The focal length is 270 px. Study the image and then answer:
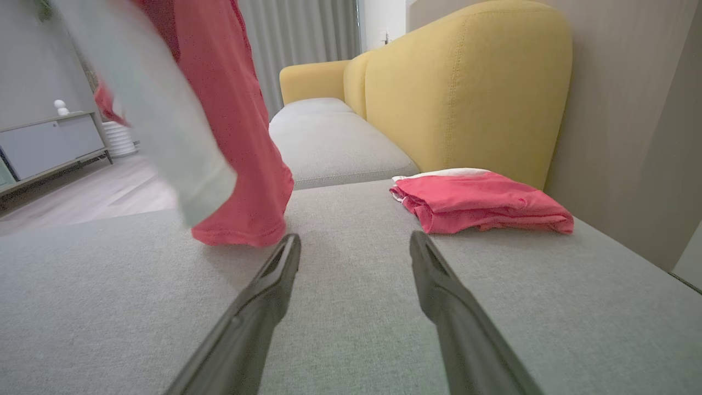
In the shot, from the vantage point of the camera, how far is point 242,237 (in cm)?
28.7

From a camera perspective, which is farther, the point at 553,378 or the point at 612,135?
the point at 612,135

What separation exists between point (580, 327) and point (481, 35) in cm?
56.2

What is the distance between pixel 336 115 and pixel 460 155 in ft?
2.96

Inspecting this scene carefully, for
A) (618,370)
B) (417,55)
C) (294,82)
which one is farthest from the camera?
(294,82)

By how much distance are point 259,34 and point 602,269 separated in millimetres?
3829

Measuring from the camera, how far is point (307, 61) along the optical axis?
327.3 cm

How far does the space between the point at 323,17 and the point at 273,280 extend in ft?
12.62

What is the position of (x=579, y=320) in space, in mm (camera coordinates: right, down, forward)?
(181, 81, 207)

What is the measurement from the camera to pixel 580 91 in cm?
58.3

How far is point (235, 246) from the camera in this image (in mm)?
314

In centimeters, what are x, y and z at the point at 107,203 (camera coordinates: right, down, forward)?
(-148.6, -9.6, 159.9)

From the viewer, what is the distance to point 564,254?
0.28m

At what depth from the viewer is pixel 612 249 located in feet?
0.93

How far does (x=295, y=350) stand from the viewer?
200 mm

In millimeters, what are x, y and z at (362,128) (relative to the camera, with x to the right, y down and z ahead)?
(43, -360, 1068)

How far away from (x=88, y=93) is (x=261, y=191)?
3.72m

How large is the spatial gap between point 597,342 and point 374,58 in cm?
138.2

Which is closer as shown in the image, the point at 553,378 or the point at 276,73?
the point at 553,378

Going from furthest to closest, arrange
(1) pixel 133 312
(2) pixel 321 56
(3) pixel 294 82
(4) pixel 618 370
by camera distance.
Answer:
(2) pixel 321 56
(3) pixel 294 82
(1) pixel 133 312
(4) pixel 618 370

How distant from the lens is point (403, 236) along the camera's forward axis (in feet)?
1.03

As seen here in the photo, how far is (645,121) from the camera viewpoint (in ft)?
1.52

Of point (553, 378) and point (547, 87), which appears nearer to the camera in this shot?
point (553, 378)
